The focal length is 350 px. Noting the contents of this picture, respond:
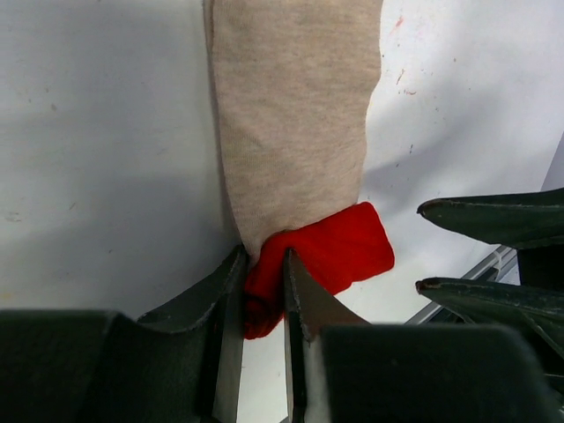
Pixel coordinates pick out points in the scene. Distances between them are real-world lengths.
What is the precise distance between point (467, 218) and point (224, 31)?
124mm

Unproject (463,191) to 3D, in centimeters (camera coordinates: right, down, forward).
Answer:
(16.7, -2.0, 31.5)

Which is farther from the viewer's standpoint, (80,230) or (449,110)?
(449,110)

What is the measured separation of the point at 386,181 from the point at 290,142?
0.098 m

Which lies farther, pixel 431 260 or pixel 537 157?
pixel 537 157

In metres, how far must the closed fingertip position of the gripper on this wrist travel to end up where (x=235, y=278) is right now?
0.045

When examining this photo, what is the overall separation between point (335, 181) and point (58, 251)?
0.371ft

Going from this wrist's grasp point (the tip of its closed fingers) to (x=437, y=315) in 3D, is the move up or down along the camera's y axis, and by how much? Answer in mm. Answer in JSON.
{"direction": "down", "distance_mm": 94}

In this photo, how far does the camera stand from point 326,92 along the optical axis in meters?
0.147

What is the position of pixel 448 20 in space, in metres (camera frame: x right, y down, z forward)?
(0.098, -0.113, 0.199)

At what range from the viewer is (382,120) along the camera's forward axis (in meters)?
0.190

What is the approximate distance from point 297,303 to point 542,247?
0.154m

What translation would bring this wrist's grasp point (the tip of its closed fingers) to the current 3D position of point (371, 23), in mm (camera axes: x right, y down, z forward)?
(46, -102, 1)

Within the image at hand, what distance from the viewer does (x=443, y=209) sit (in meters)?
0.146

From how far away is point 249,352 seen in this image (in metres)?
0.185

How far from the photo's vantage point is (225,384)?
7.9 cm

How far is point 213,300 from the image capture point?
8.7 centimetres

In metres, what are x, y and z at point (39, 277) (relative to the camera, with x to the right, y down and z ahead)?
(-0.072, 0.019, 0.102)

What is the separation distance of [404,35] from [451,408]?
190mm

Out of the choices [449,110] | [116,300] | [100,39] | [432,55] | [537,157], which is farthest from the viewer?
[537,157]

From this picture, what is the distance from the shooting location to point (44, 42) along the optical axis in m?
0.083

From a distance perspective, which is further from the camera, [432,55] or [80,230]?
[432,55]

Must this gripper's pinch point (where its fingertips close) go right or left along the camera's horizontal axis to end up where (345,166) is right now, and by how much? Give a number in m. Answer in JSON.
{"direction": "right", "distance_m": 0.037}

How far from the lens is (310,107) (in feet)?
0.472

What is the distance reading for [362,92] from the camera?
16.1 cm

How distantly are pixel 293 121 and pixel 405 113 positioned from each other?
0.316 feet

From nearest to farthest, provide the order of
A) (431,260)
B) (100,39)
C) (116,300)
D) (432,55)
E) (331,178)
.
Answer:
(100,39)
(116,300)
(331,178)
(432,55)
(431,260)
